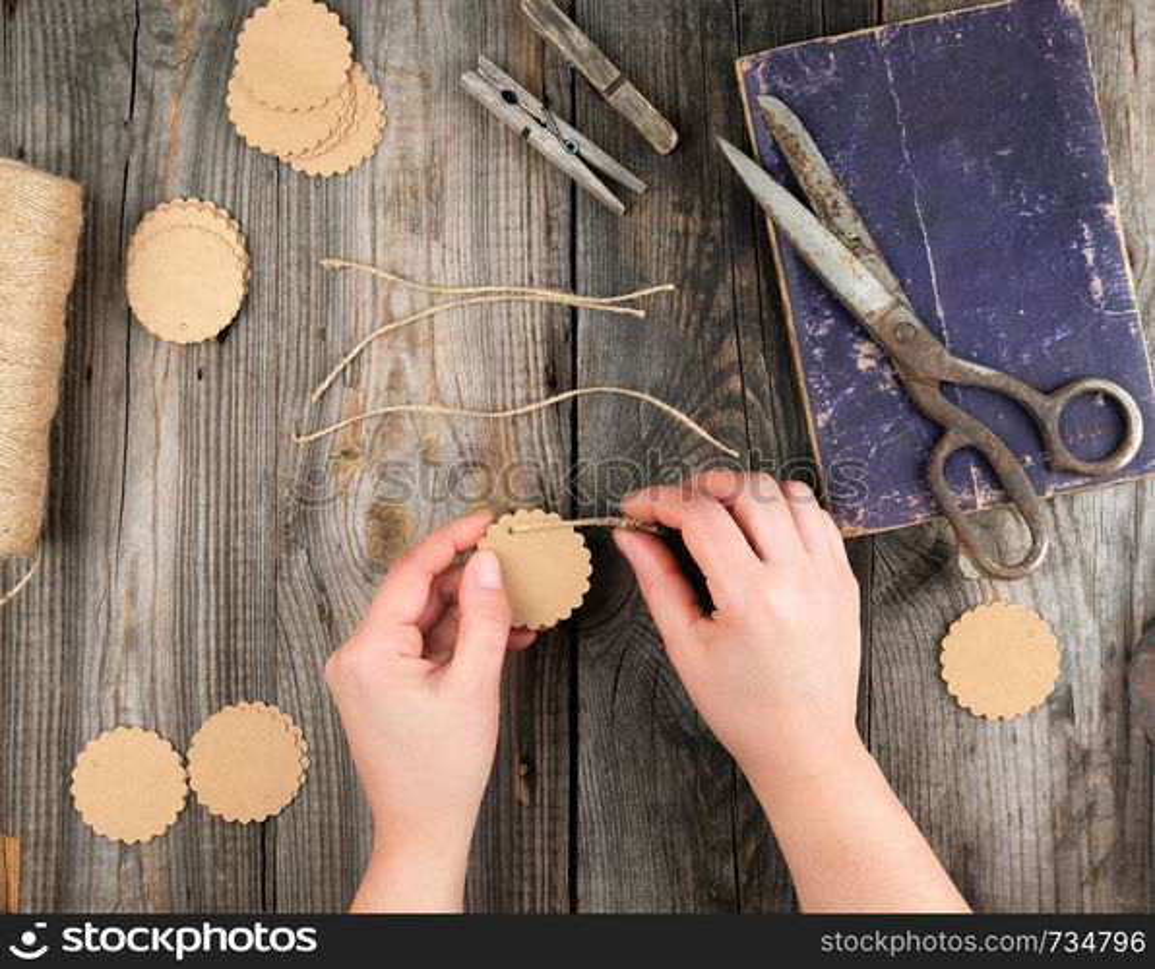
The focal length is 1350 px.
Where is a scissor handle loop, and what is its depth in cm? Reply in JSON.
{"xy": [1008, 483], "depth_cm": 47.9}
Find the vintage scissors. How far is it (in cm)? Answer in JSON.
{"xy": [921, 345], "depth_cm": 47.8}
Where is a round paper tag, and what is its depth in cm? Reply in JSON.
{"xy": [1000, 659], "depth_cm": 51.5}
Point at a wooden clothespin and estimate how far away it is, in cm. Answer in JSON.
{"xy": [549, 132], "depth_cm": 50.3}
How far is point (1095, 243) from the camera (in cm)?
48.7
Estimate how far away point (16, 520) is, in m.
0.491
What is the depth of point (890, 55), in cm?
49.1
